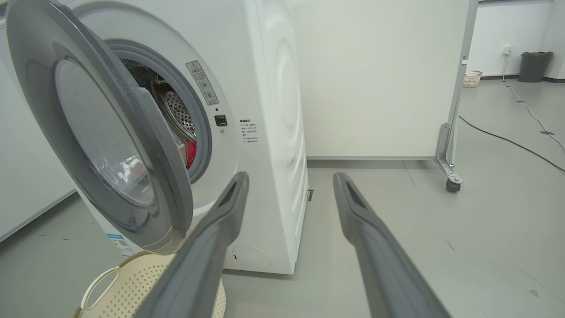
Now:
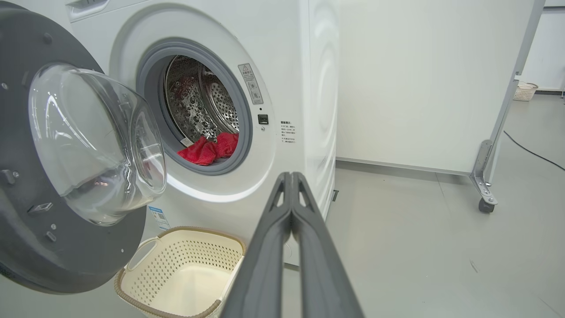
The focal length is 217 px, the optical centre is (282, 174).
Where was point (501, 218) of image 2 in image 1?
[469, 196]
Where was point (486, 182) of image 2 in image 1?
[450, 163]
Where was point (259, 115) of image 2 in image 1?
[216, 117]
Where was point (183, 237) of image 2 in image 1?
[150, 263]
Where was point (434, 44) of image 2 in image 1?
[385, 37]
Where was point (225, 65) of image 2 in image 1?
[171, 65]
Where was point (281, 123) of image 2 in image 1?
[241, 121]
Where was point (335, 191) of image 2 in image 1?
[310, 190]
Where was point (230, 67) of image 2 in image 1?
[177, 67]
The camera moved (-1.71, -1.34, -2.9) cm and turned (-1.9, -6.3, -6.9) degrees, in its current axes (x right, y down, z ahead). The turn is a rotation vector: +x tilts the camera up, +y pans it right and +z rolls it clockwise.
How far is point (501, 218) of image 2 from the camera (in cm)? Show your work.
Same point in image 1: (469, 196)
Lens distortion: too large to triangulate
Estimated depth ≈ 72.0 cm
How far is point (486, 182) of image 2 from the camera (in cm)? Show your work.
Same point in image 1: (450, 163)
Lens distortion: too large to triangulate
Estimated depth ≈ 83.9 cm
